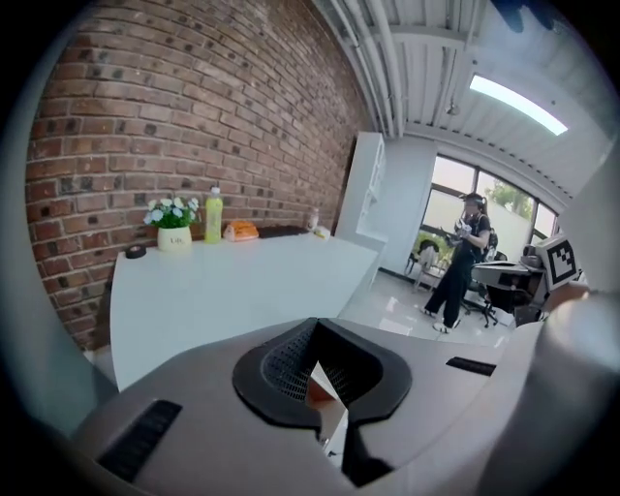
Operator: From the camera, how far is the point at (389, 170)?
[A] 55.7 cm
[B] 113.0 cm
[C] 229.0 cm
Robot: C
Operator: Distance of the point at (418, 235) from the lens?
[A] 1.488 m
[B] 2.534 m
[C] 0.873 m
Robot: B
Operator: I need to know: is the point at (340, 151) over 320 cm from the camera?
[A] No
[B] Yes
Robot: A
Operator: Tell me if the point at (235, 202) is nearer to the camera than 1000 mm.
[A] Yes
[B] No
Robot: A
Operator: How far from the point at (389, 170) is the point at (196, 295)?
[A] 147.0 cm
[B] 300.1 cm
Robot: B
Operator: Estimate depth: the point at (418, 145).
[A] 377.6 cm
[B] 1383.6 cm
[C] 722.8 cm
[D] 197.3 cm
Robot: D
